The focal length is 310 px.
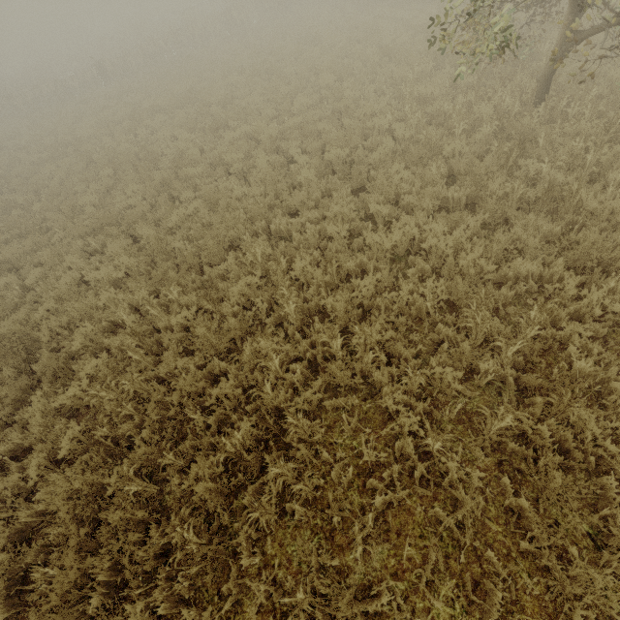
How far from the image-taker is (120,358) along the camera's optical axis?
19.8 ft

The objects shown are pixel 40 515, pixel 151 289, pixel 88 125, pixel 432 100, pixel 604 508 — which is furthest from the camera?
pixel 88 125

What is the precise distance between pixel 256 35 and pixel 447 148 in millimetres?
20806

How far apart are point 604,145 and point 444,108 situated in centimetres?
396

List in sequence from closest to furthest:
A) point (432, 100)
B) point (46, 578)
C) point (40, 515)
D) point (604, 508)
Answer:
point (604, 508)
point (46, 578)
point (40, 515)
point (432, 100)

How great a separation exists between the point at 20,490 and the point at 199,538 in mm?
3436

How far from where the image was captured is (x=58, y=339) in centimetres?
682

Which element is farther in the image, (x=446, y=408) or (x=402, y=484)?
(x=446, y=408)

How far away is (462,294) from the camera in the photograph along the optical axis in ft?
15.9

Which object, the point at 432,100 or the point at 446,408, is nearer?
the point at 446,408

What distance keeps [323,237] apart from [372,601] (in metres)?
5.92

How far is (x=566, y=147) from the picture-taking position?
5.91 m

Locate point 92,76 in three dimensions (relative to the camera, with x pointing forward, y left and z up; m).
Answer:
(24.05, 16.87, 18.15)

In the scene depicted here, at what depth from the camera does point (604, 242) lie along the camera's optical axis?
4.98 meters

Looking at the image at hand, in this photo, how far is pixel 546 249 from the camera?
5148 mm

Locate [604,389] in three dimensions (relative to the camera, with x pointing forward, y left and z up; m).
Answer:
(3.80, -3.61, -0.98)

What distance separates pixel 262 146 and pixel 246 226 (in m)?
3.82

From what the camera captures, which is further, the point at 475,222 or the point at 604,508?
the point at 475,222

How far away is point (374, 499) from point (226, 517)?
183 cm

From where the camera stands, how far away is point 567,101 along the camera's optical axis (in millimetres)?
6980

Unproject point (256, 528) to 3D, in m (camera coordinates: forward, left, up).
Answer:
(3.89, 0.67, -2.74)

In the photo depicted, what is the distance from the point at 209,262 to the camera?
273 inches
